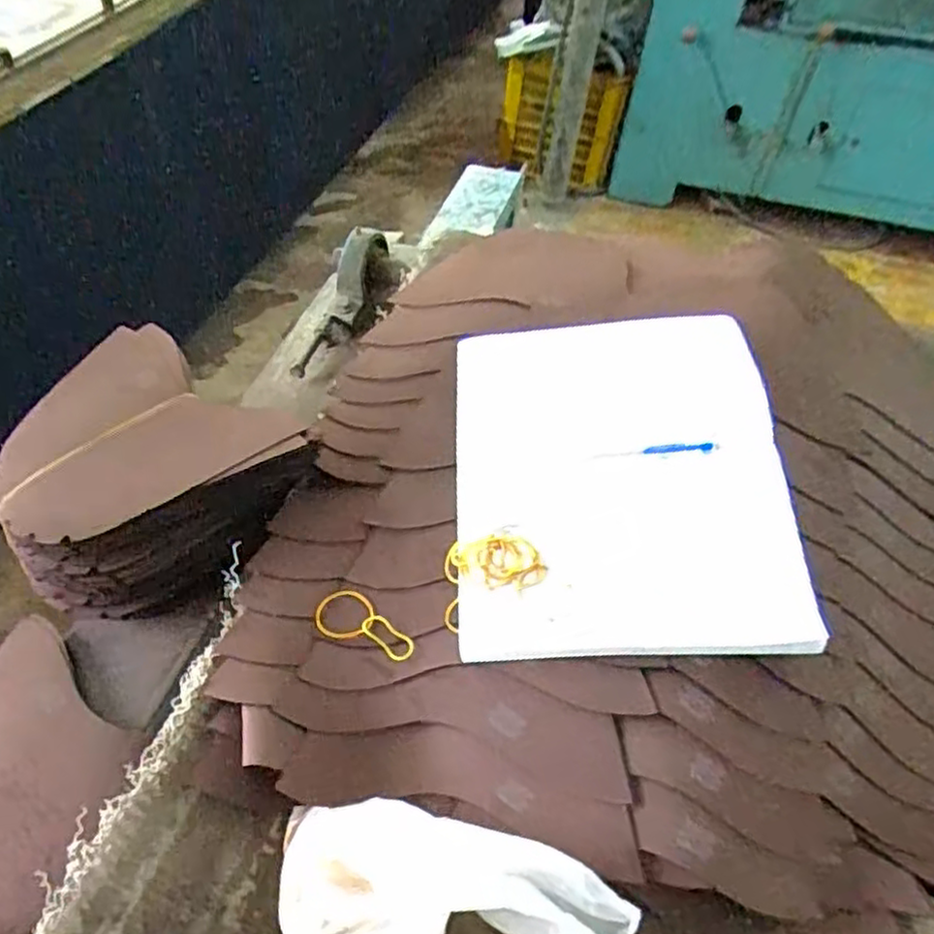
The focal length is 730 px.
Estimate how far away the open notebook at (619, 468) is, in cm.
61.0
